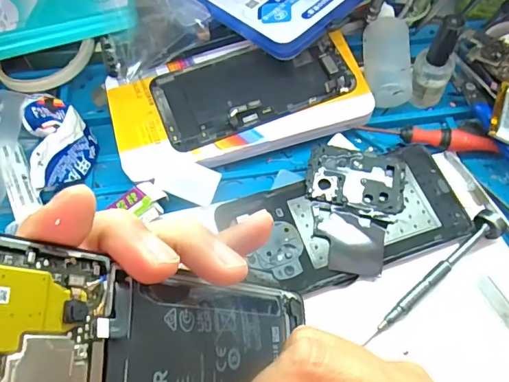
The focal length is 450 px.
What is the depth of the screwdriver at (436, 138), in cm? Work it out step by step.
Opposite edges: (359, 129), (490, 137)
Actual span across the view ≈ 9.4 cm
Span in pixels = √((490 - 359)² + (137 - 129)²) = 131 px
Distance from the camera = focal length × actual span / span in pixels = 450 × 9.4 / 131 = 32.3 cm
